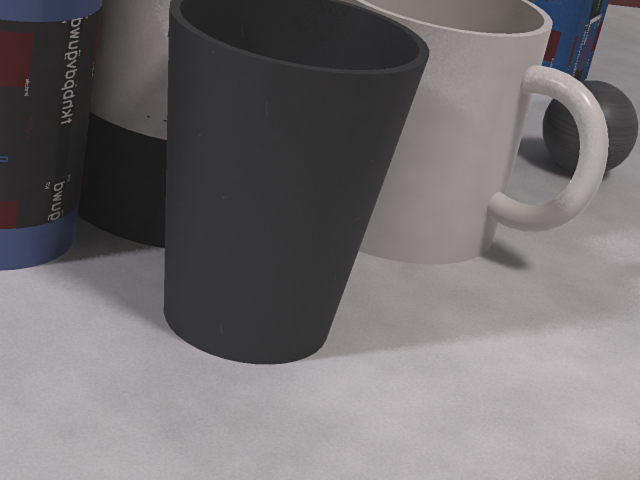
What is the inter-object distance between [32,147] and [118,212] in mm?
55

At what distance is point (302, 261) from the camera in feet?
1.203

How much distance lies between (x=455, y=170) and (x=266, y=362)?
11.2 centimetres

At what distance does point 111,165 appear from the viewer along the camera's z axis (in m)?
0.434

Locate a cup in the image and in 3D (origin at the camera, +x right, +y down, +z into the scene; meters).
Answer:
(275, 165), at (-0.012, -0.020, 0.347)

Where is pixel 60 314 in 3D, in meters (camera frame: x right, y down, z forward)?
(-0.079, 0.023, 0.389)

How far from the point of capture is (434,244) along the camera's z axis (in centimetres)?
46.6

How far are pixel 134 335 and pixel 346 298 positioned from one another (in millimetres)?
81

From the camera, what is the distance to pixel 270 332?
0.379m

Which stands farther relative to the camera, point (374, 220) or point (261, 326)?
point (374, 220)

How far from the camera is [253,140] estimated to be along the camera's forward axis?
344 millimetres

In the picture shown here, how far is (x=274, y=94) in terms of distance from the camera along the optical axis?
1.103 feet

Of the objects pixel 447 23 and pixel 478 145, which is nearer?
pixel 478 145

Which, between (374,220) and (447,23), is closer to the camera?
(374,220)

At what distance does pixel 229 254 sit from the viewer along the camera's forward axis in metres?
0.365

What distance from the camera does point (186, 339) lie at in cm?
38.8

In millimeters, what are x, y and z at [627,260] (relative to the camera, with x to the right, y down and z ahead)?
(122, 8, 506)

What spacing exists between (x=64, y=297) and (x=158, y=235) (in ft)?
0.167
